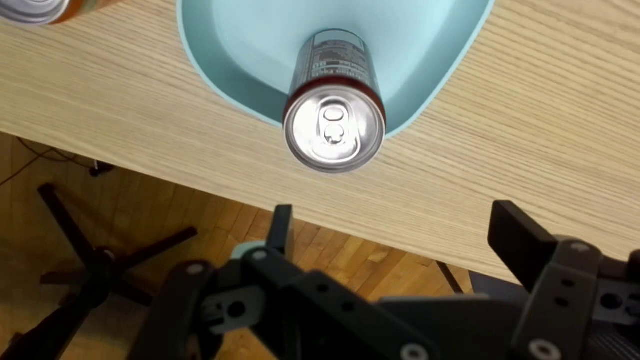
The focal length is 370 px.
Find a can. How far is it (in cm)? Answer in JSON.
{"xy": [334, 121], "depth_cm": 18.5}
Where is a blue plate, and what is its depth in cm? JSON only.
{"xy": [243, 35], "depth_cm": 26.6}
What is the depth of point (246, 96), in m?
0.267
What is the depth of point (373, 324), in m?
0.079
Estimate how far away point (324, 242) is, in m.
1.365
